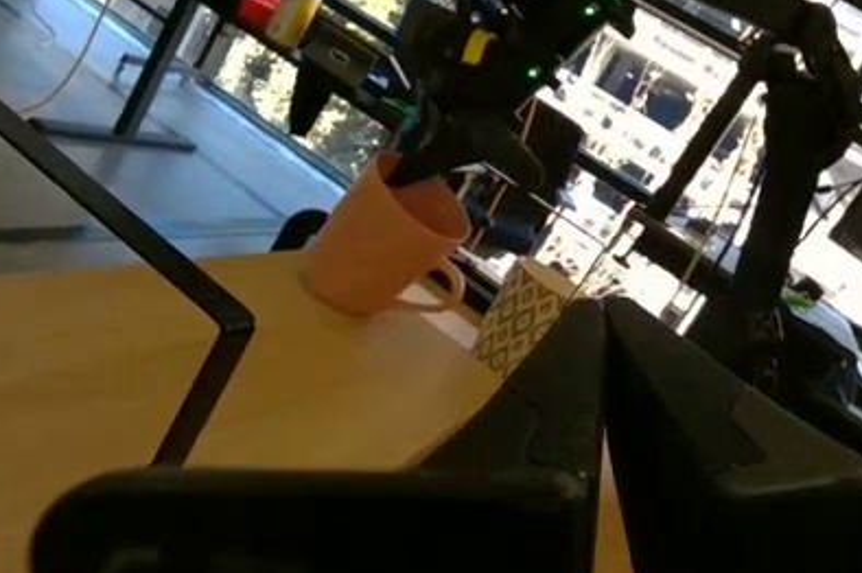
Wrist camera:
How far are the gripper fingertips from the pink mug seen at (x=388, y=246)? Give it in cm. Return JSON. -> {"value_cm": 41.5}
